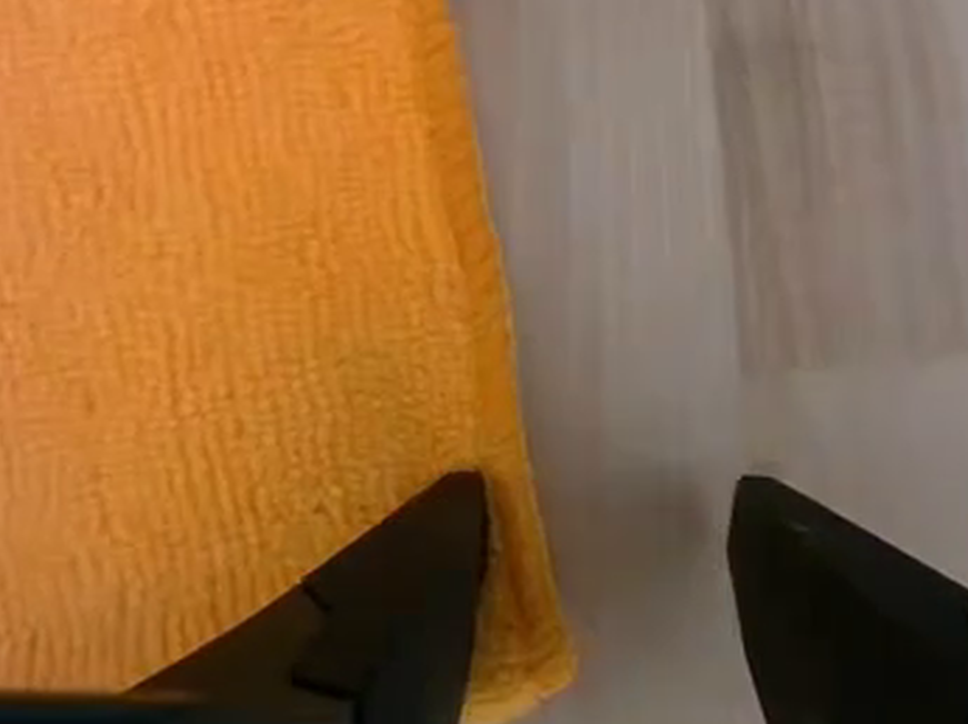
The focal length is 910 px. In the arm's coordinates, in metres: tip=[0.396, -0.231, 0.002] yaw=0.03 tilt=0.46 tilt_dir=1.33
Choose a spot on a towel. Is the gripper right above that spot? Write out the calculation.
Towel: at (63, 315)
Going straight down, the gripper lands at: (603, 521)
Error right in the picture ≈ -0.064 m
Error up in the picture ≈ 0.025 m
Picture right, in the arm's axes = (cos(yaw), sin(yaw)) = (cos(0.03), sin(0.03)) = (1.000, 0.030)
Picture up, in the arm's axes = (-sin(yaw), cos(yaw)) = (-0.030, 1.000)
Move = error right × picture right + error up × picture up = -0.064 × (1.000, 0.030) + 0.025 × (-0.030, 1.000) = (-0.065, 0.023) m
Target = tip + move = (0.396, -0.231) + (-0.065, 0.023) = (0.331, -0.208) m
Distance to move = √((-0.065)² + 0.023²) = 0.069 m
Lined up (within 0.02 m)? 0.069 ≥ 0.02, so no
